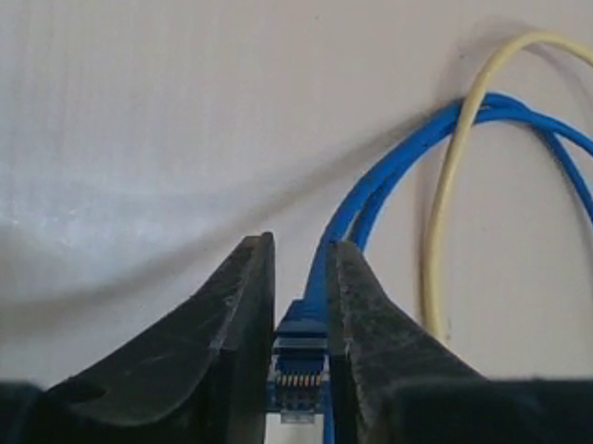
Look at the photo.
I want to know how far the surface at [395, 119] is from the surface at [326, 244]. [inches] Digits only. 2.5
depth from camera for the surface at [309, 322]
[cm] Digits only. 14.0
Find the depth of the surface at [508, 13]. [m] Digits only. 0.333
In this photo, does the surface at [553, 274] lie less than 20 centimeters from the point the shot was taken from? no
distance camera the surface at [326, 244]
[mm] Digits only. 238
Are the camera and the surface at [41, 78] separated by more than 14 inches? no
